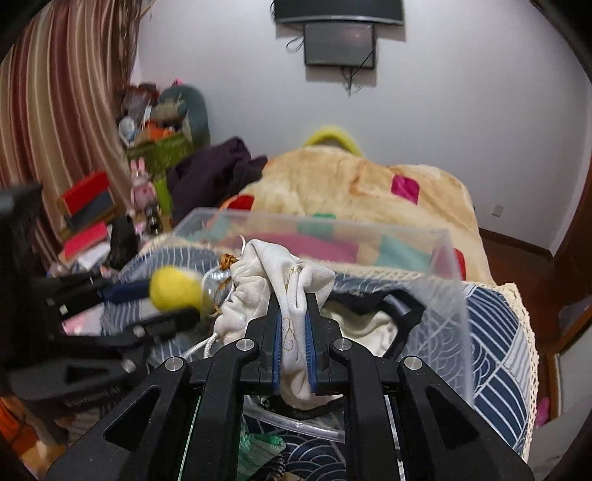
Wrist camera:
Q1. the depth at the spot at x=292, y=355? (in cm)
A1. About 10.0 centimetres.

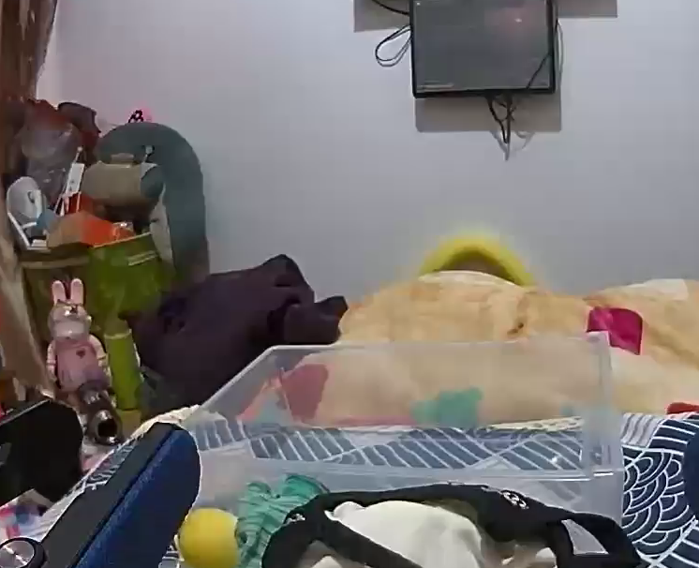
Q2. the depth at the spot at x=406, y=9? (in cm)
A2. About 155.2 centimetres.

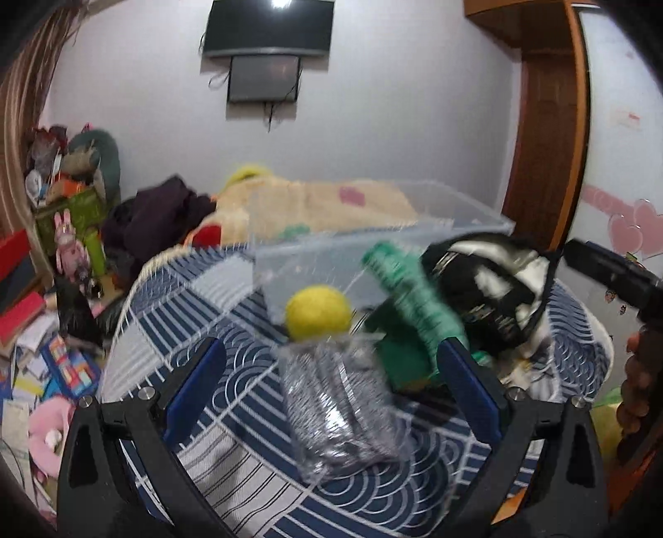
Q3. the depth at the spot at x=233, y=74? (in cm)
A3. About 102.4 centimetres.

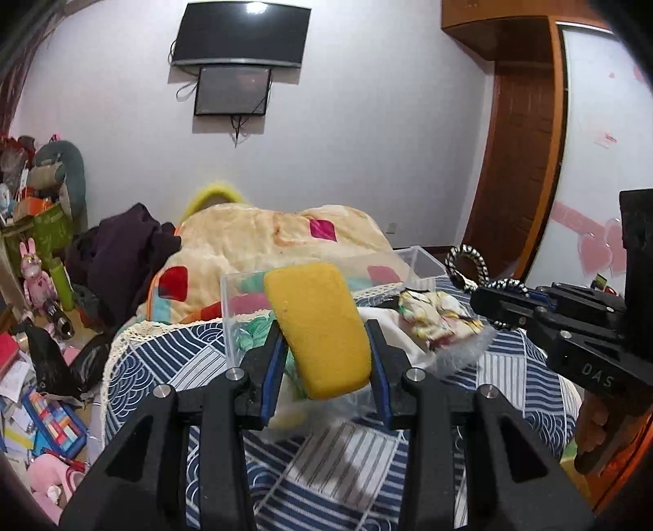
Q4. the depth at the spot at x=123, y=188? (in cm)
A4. About 107.1 centimetres.

